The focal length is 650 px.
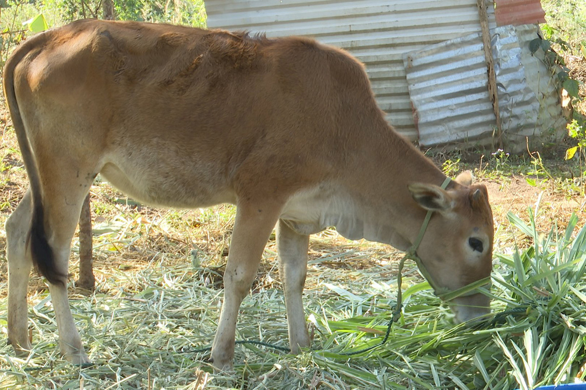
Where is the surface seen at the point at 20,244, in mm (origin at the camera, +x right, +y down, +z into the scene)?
(-1908, 350, 4570)

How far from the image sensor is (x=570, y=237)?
15.1 feet

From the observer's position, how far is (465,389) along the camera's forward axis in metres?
3.78

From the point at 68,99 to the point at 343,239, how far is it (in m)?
3.63

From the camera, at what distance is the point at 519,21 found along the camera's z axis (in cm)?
934

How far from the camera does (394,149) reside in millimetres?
4391

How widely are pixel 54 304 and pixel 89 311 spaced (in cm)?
77

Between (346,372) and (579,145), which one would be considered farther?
(579,145)

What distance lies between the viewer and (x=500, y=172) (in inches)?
340

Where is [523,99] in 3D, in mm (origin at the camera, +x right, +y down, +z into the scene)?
(3286, -1360, 9305)

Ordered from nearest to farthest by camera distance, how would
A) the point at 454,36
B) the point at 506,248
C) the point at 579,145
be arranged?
1. the point at 506,248
2. the point at 579,145
3. the point at 454,36

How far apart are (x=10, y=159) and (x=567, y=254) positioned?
7.59 m

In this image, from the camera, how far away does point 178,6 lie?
1246cm

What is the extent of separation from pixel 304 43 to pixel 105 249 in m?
3.32

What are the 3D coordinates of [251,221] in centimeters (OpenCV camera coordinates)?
(-27, 17, 418)

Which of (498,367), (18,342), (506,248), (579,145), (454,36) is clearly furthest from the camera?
(454,36)

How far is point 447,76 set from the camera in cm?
945

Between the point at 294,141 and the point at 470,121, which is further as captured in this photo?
the point at 470,121

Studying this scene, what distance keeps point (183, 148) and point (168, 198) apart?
0.38 meters

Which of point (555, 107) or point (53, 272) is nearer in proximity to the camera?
point (53, 272)

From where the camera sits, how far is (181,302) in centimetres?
530

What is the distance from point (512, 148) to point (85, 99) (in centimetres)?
687

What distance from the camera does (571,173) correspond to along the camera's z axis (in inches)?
332
